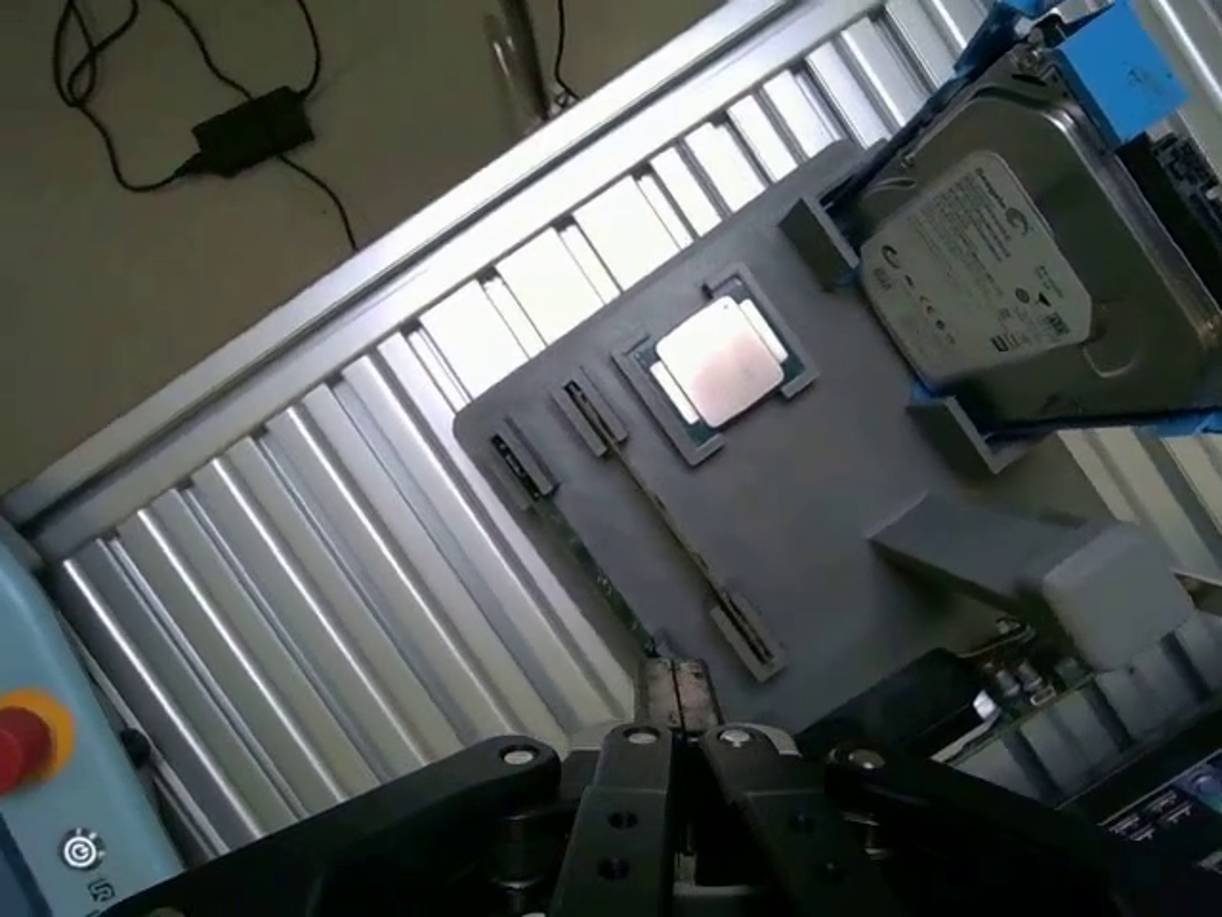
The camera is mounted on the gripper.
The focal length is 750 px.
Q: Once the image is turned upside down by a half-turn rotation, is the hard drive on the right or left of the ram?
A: left
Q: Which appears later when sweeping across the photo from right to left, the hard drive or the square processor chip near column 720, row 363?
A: the square processor chip
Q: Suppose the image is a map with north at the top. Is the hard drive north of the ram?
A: yes
